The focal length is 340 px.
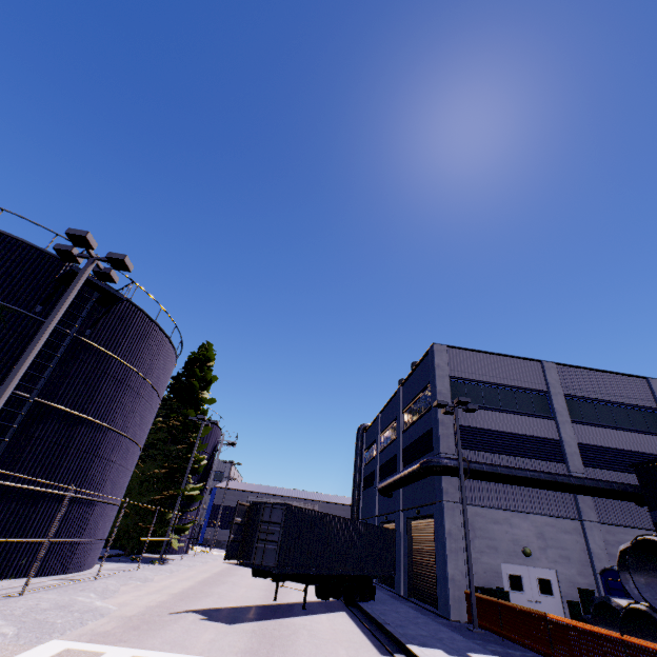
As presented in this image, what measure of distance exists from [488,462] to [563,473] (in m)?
4.73

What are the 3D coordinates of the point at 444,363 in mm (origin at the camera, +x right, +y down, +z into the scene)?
(7988, 2454, 23026)

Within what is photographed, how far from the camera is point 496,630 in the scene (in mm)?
13564

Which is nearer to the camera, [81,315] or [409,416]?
[81,315]

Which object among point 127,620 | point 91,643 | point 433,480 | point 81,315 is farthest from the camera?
point 433,480

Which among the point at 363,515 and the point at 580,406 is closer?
the point at 580,406

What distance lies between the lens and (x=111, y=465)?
56.3 ft

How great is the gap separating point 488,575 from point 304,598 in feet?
31.5

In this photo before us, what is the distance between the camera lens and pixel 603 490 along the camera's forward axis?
60.7 feet

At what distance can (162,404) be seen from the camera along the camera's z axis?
97.5 ft

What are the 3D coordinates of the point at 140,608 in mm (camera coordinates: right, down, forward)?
(-6375, 9515, 11505)

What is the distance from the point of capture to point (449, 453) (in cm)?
1985

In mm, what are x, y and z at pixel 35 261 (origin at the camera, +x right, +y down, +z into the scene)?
(-13103, -2965, 15159)

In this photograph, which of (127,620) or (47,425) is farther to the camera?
(47,425)

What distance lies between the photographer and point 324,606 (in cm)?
1604

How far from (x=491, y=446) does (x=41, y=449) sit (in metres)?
22.8

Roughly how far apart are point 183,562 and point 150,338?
1851 cm

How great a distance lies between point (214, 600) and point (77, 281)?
1381 cm

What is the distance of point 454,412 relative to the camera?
1938 centimetres

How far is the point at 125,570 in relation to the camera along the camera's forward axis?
1850 centimetres

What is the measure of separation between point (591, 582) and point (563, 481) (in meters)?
4.90

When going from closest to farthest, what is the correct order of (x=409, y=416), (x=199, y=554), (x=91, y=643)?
1. (x=91, y=643)
2. (x=409, y=416)
3. (x=199, y=554)

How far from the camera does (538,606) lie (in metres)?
16.7
